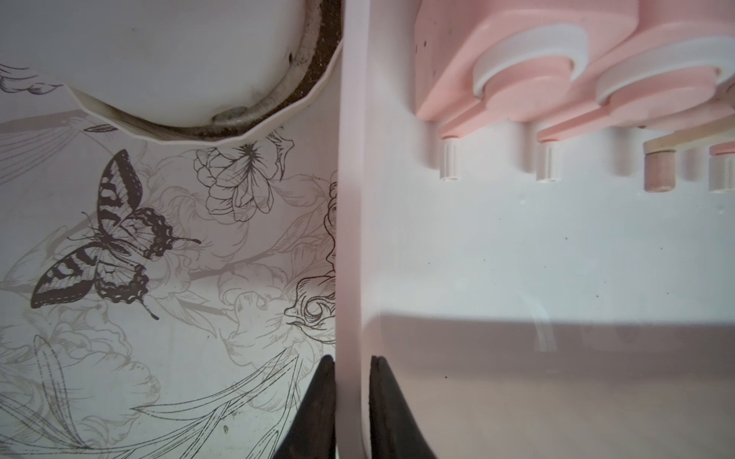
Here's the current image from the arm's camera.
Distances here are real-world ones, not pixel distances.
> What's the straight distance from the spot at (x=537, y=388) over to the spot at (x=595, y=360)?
Close to 40 mm.
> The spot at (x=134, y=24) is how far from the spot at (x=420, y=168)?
Best guess: 123 mm.
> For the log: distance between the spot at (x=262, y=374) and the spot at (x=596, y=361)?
The distance is about 194 mm.
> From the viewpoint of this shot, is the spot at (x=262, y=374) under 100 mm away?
Nope
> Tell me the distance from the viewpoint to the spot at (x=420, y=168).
I'd say 143 mm.
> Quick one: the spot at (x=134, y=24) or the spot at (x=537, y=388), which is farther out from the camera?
It would be the spot at (x=537, y=388).
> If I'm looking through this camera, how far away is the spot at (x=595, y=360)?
Approximately 151 mm.
